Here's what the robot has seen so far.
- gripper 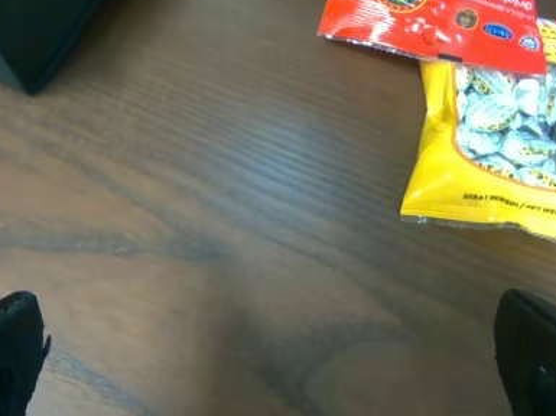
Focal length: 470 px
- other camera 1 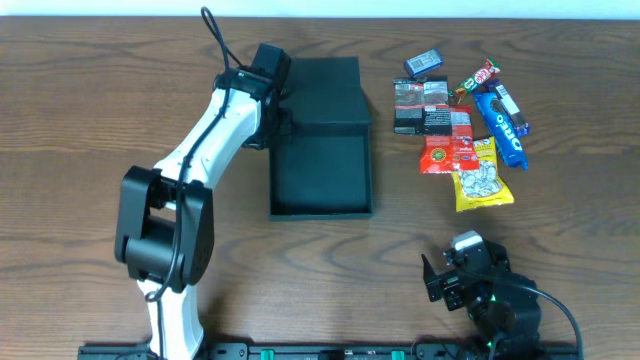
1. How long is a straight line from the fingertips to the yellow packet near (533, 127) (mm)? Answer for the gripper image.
171 millimeters
